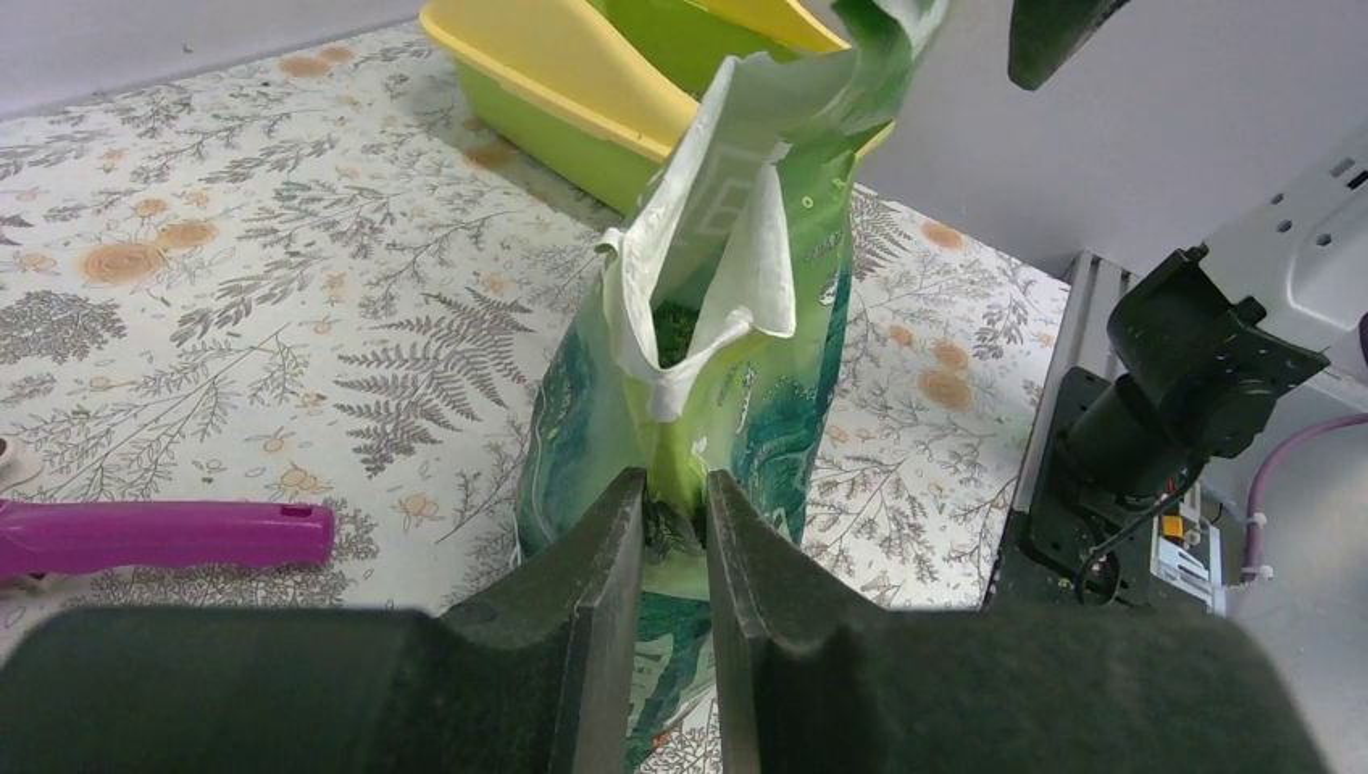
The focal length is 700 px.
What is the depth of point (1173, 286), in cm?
37.1
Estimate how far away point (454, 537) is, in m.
0.334
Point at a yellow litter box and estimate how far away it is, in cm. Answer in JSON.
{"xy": [581, 71], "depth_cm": 47.7}
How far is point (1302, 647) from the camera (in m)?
0.396
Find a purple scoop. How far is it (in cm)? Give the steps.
Location: (68, 539)
Edges: (167, 502), (167, 566)
Apparent size = 566 - 502 = 64 px
Physical size: about 2.6 cm
Depth = focal length * physical size / apparent size = 700 * 2.6 / 64 = 28.4 cm
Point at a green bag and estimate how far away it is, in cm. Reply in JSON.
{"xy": [720, 294], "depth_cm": 16.7}
